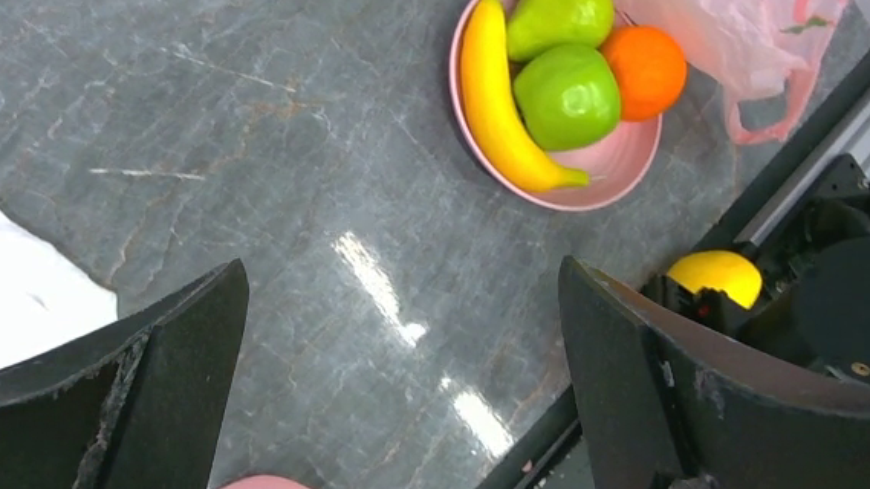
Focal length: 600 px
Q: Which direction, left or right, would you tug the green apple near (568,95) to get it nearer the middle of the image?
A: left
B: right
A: A
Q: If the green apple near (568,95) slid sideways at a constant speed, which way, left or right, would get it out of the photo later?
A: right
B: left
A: B
